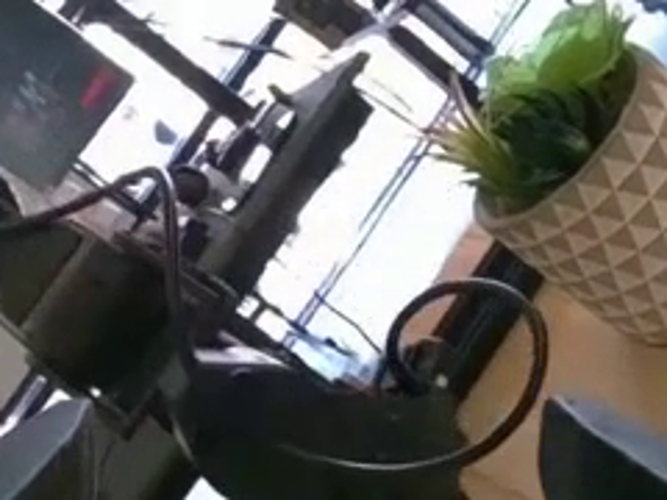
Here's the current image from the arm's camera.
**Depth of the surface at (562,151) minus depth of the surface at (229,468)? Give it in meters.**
Around 0.136 meters.

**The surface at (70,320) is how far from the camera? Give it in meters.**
Around 0.398 meters.

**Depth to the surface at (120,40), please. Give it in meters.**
Around 1.485 meters.

